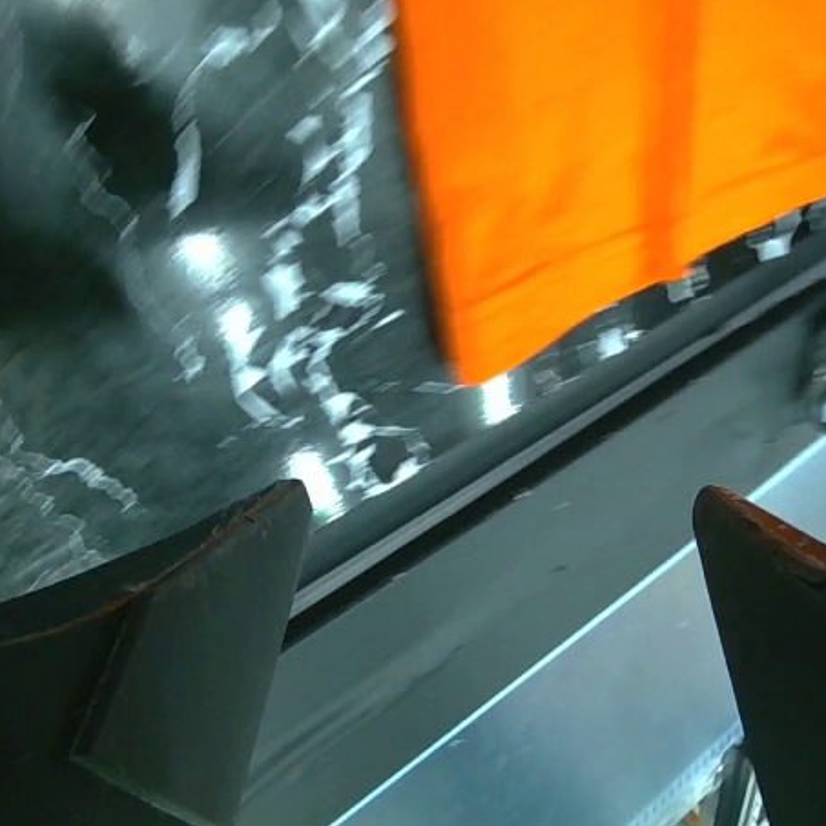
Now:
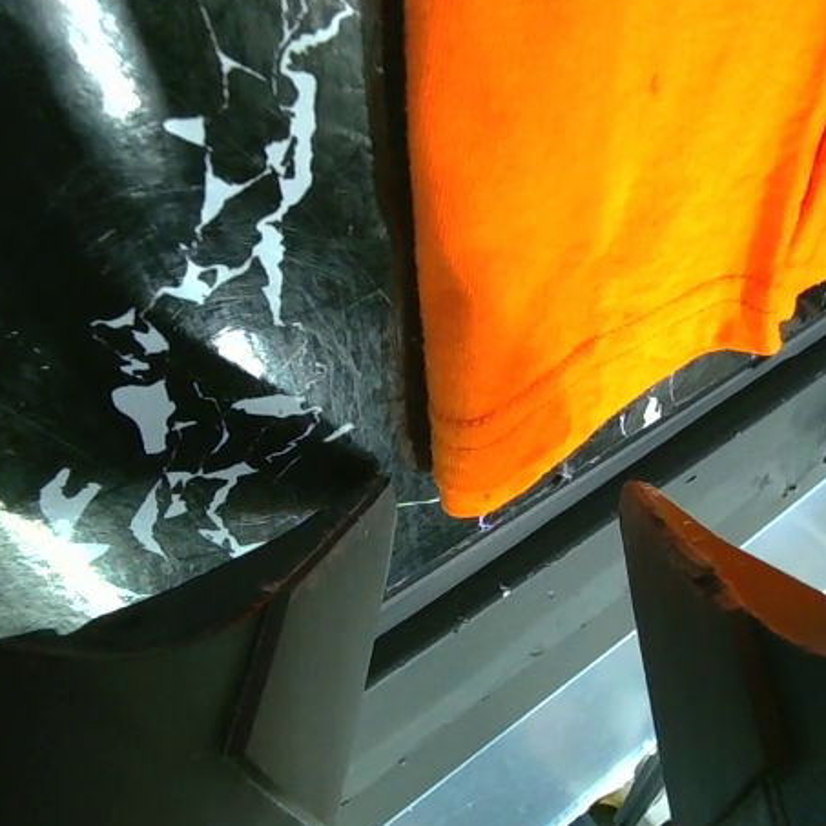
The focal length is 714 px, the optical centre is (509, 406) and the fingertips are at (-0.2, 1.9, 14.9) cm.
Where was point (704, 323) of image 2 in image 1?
[626, 263]
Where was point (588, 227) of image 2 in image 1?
[522, 188]
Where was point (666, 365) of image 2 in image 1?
[601, 294]
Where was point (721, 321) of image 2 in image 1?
[638, 263]
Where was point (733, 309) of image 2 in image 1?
[645, 254]
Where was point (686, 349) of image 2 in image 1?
[617, 281]
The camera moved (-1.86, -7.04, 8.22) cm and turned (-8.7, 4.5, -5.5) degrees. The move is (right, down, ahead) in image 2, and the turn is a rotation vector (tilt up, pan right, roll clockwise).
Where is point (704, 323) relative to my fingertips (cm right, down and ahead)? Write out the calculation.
Same point in image 1: (626, 263)
Lens distortion: small
Without the rotation = (626, 263) rotated by (8.7, -4.5, 5.5) degrees = (592, 158)
Shift in y = 158 − 323 = -165 px
Pixels from centre = 158 − 406 = -248 px
Depth = (focal length × move down − pixels from centre × move ahead) ÷ shift = (714 × (-7.04) − (-248) × 8.22) ÷ (-165) = (-5026.56 − (-2038.56)) ÷ (-165) = -2988 ÷ (-165) = 18.1 cm
Right of the camera = (x − centre x) × depth ÷ focal length = (704 − 509) × 18.1 ÷ 714 = 4.9 cm
Down from the camera = (y − centre y) × depth ÷ focal length = (323 − 406) × 18.1 ÷ 714 = -2.1 cm
Offset = (right, down, depth) − fingertips = (4.9, -2.1, 18.1) − (-0.2, 1.9, 14.9) = (5.1, -4.0, 3.2) cm
Would closing now pinch that exact spot? no
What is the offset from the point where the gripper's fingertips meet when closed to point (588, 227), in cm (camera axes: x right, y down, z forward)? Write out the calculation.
Same point in image 1: (522, 188)
Lens distortion: small
Without the rotation = (522, 188) rotated by (8.7, -4.5, 5.5) degrees = (493, 62)
Shift in y = 62 − 227 = -165 px
Pixels from centre = 62 − 406 = -344 px
Depth = (focal length × move down − pixels from centre × move ahead) ÷ shift = (714 × (-7.04) − (-344) × 8.22) ÷ (-165) = (-5026.56 − (-2827.68)) ÷ (-165) = -2198.88 ÷ (-165) = 13.3 cm
Right of the camera = (x − centre x) × depth ÷ focal length = (588 − 509) × 13.3 ÷ 714 = 1.5 cm
Down from the camera = (y − centre y) × depth ÷ focal length = (227 − 406) × 13.3 ÷ 714 = -3.3 cm
Offset = (right, down, depth) − fingertips = (1.5, -3.3, 13.3) − (-0.2, 1.9, 14.9) = (1.7, -5.2, -1.6) cm
Would closing now pinch that exact spot? no
